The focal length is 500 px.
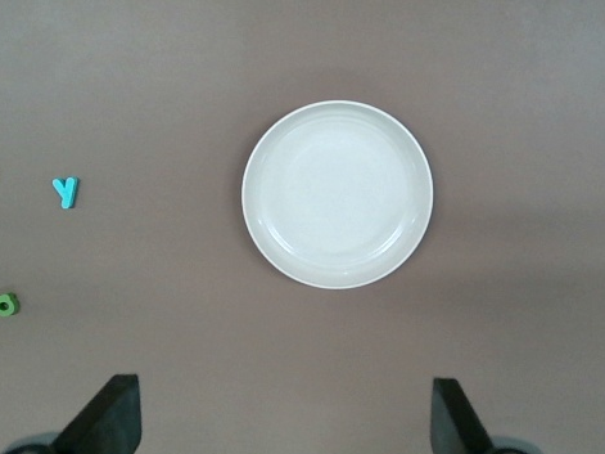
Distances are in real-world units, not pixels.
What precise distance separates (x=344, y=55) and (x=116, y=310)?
37.8 centimetres

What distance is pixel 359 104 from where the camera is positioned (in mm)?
488

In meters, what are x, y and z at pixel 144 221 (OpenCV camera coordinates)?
(-0.171, -0.006, 0.548)

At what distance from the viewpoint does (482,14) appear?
0.489 m

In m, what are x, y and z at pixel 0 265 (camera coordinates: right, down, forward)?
(-0.335, 0.042, 0.564)

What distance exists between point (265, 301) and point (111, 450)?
1.423 feet

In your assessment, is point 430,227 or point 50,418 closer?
point 430,227

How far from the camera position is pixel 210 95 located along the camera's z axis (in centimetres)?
51.4

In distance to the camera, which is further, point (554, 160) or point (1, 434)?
point (1, 434)

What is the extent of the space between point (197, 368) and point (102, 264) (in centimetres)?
16.1

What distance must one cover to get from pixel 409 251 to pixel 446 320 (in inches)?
4.17

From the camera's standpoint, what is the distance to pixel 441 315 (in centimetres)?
56.7

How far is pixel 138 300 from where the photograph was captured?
0.571 m

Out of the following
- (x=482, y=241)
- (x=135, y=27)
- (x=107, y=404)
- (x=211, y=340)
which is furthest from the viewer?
(x=211, y=340)

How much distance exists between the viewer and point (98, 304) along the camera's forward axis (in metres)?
0.573

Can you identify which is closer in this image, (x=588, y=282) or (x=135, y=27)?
(x=135, y=27)

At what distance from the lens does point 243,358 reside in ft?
1.921

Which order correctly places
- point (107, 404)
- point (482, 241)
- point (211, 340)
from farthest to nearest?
point (211, 340) > point (482, 241) > point (107, 404)

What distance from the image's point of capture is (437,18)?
49.0 cm

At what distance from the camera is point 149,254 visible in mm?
557

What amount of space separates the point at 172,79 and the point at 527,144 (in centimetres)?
38.0

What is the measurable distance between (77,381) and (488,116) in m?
0.554

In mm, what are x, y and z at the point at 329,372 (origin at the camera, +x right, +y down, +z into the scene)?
(32, 170, 588)
